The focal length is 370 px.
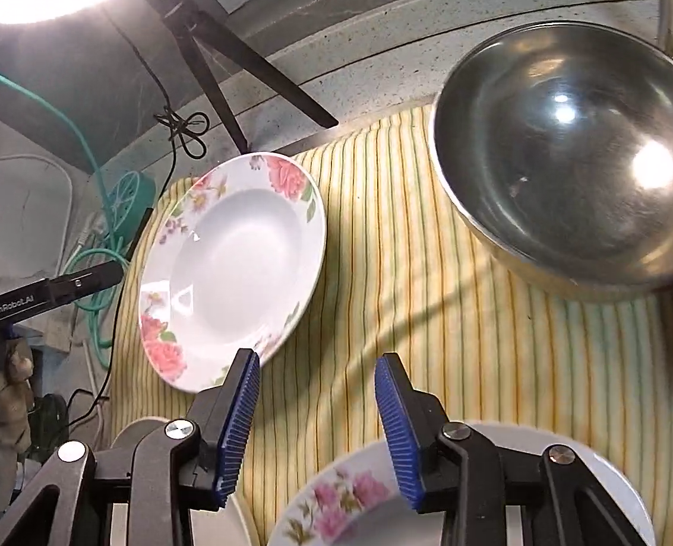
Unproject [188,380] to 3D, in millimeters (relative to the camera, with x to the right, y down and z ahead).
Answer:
(-96, 71, 220)

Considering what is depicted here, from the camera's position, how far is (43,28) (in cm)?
25.4

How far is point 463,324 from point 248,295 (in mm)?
151

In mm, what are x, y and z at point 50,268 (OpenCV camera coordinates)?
(-449, -5, 449)

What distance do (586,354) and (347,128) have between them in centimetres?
26.8

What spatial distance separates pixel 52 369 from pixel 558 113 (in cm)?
71.6

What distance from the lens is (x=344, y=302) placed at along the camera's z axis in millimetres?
217

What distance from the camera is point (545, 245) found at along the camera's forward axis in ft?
0.461

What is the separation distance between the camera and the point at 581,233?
138 millimetres

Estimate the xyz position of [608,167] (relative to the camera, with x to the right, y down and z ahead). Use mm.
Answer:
(139, -52, 142)

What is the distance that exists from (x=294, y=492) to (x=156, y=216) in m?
0.317

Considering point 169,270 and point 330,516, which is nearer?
point 330,516

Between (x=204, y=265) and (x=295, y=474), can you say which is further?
(x=204, y=265)

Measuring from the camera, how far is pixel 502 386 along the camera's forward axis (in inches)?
6.33

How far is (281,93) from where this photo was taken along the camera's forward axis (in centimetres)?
29.4

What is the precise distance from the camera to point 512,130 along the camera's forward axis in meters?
0.160

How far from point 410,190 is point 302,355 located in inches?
4.84

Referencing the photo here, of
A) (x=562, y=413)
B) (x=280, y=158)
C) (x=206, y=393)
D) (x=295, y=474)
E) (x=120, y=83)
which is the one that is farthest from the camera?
(x=120, y=83)

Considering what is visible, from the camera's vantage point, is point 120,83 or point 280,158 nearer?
point 280,158

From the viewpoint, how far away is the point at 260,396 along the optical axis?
223 mm

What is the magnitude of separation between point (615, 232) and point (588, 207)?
0.018 metres

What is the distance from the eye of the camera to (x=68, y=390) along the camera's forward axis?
0.417m

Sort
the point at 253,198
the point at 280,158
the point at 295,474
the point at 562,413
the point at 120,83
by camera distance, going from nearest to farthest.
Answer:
the point at 562,413 → the point at 295,474 → the point at 280,158 → the point at 253,198 → the point at 120,83
